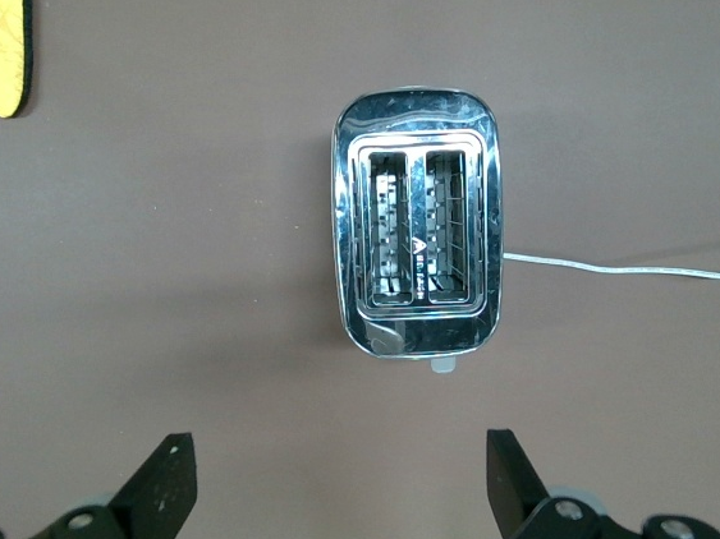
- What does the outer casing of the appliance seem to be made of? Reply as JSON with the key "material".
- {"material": "metal"}
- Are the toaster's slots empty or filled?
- They look empty
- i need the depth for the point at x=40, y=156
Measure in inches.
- 24.8 inches
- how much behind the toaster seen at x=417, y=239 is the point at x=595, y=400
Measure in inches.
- 8.0 inches
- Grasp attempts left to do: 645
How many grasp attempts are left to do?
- There are 645 grasp attempts left to do.
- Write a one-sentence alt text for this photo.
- A shiny two-slot toaster with a white cord sits on a plain grey-brown surface, seen from above between two dark gripper fingers.
